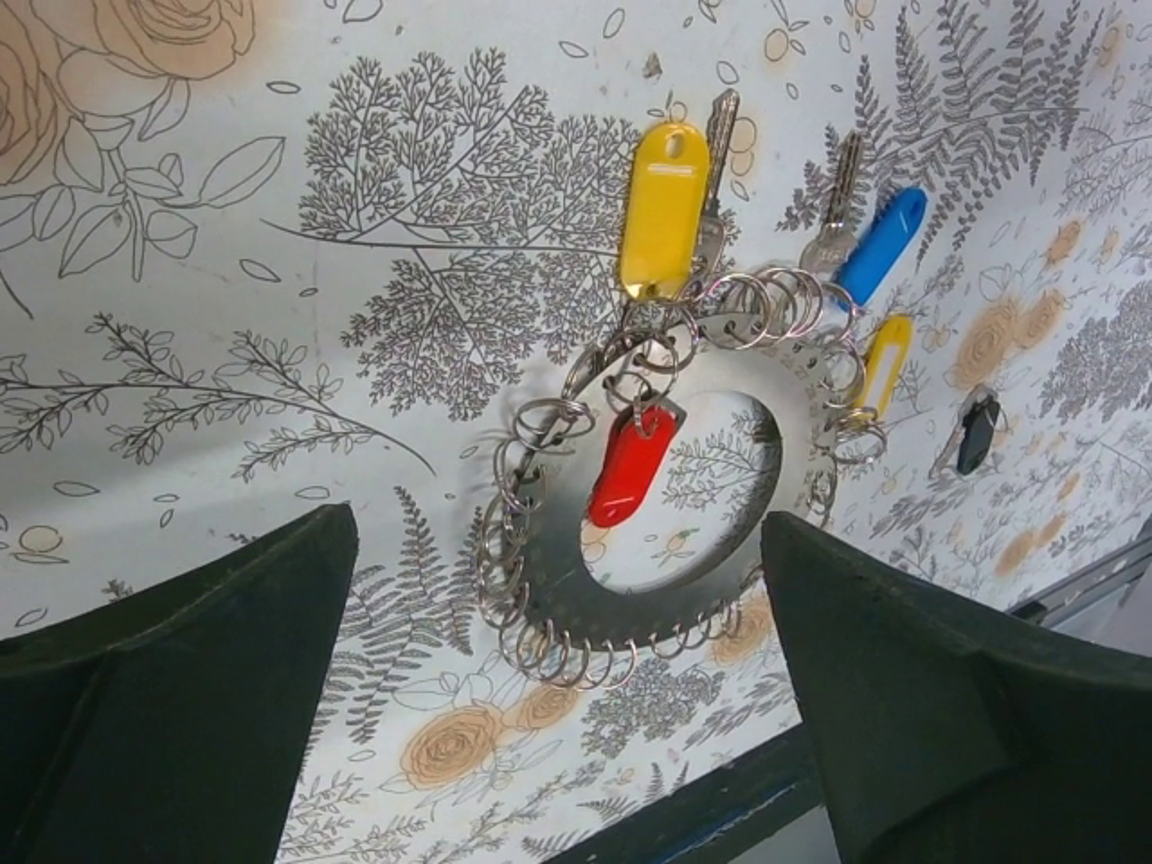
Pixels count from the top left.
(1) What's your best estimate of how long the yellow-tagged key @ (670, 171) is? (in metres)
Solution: approximately 0.05 m
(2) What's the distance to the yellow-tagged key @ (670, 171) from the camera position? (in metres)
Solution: approximately 0.19 m
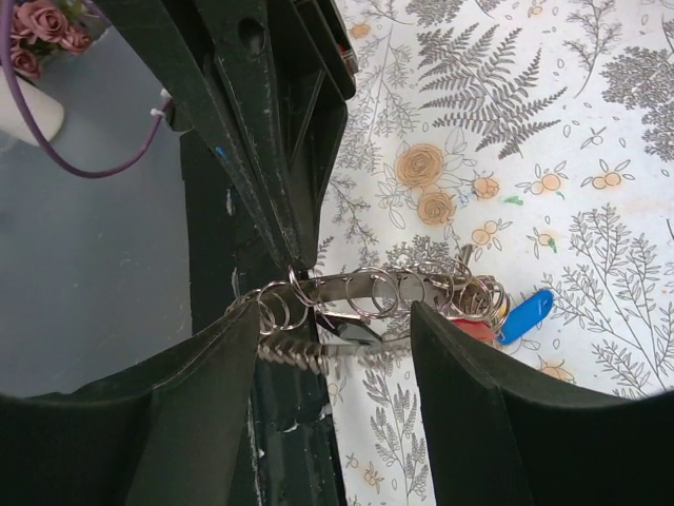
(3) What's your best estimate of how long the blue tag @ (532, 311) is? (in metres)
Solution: approximately 0.05 m
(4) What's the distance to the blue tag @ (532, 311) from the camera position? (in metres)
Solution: approximately 0.26 m
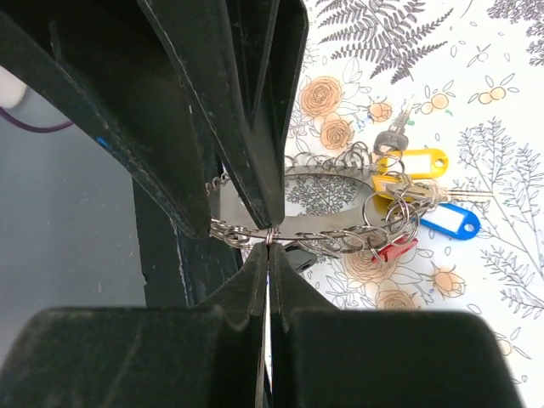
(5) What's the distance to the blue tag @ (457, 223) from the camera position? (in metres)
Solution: approximately 0.22 m
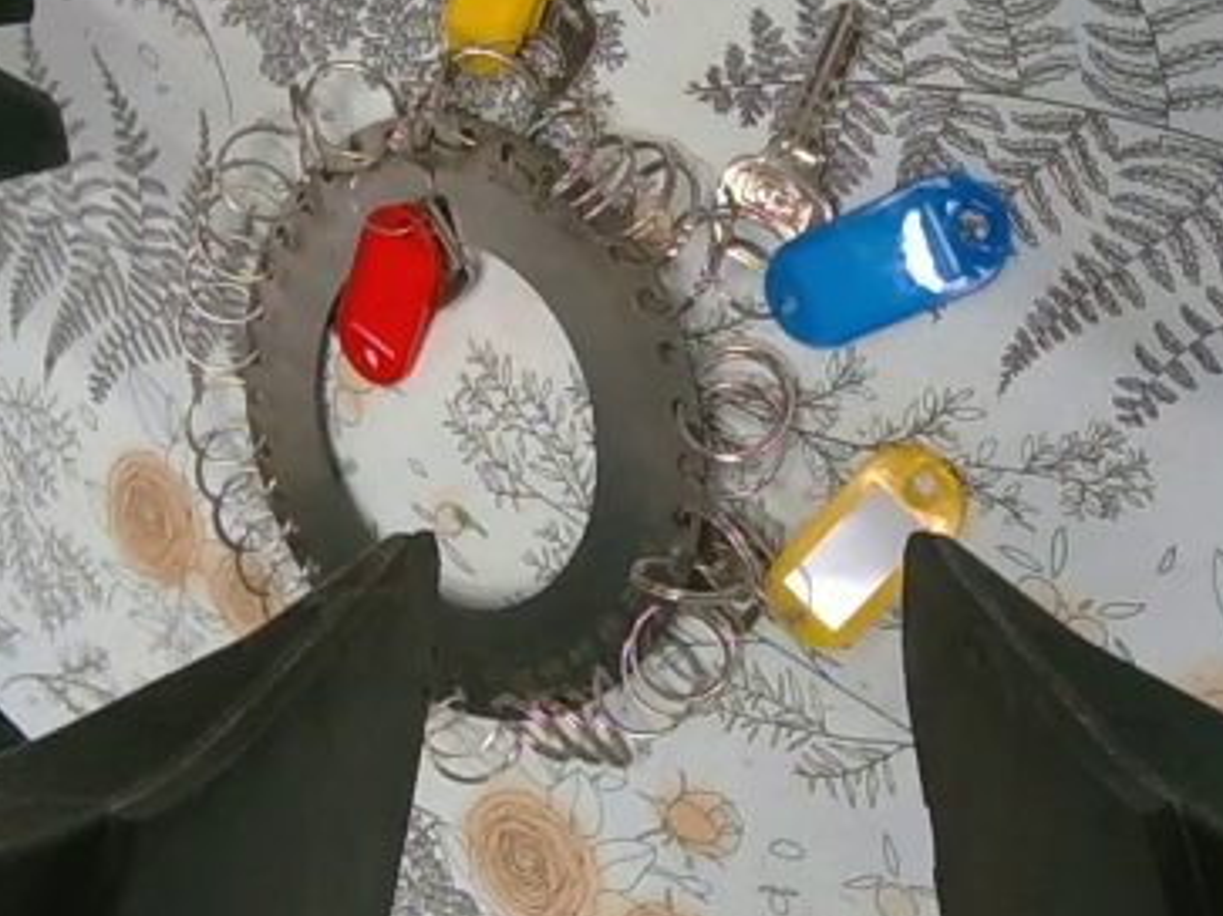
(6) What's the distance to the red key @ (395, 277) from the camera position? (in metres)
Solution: approximately 0.30 m
